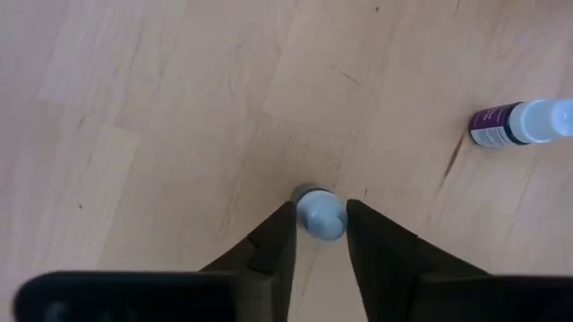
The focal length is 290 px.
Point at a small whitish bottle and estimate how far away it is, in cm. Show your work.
Location: (522, 123)
Edges: (519, 102), (524, 144)
Span in the image = √((524 - 519)² + (144 - 102)²) = 42 px
Physical span ≈ 1.8 cm
Depth = focal length · physical span / span in the image = 290 · 1.8 / 42 = 12.4 cm
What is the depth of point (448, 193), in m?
0.15
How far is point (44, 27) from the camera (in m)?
0.12
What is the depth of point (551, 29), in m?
0.15
